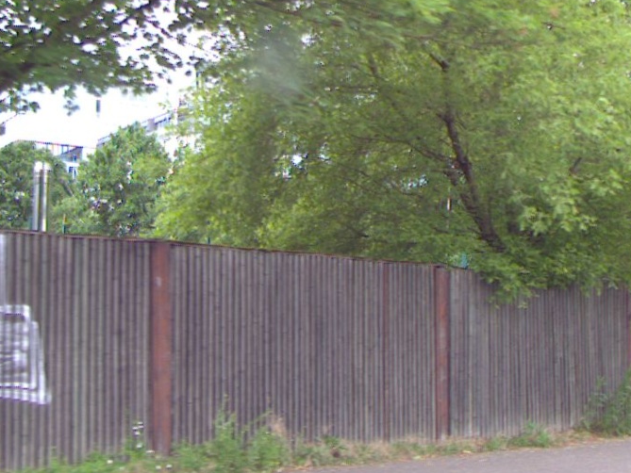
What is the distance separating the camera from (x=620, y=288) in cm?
1387

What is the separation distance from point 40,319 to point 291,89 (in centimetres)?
282

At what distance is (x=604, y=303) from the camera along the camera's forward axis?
13590 millimetres

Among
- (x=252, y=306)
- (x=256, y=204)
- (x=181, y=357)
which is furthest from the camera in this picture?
(x=256, y=204)

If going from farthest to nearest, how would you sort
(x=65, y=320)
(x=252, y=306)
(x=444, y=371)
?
(x=444, y=371), (x=252, y=306), (x=65, y=320)

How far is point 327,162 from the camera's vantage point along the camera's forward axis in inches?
503

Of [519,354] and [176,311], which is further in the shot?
[519,354]

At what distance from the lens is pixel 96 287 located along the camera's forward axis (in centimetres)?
793

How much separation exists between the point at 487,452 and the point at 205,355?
3334 mm

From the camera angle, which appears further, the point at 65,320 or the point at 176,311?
the point at 176,311

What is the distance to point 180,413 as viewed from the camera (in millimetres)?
8437

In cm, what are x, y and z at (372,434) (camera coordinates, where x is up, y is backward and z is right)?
(-204, -1000, 59)

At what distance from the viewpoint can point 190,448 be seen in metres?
8.24

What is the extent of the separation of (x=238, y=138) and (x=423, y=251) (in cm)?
268

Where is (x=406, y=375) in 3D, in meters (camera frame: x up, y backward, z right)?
(-1.53, -10.75, 1.00)

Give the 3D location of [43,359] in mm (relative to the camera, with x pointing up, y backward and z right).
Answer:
(-988, -7536, -2282)

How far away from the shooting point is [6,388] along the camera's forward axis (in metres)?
7.30

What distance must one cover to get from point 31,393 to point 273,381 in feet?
8.92

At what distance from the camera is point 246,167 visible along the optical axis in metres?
11.1

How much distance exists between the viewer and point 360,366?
33.7 ft

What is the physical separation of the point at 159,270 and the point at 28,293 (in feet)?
4.38

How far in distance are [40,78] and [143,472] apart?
339cm

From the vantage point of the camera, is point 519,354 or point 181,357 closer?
point 181,357
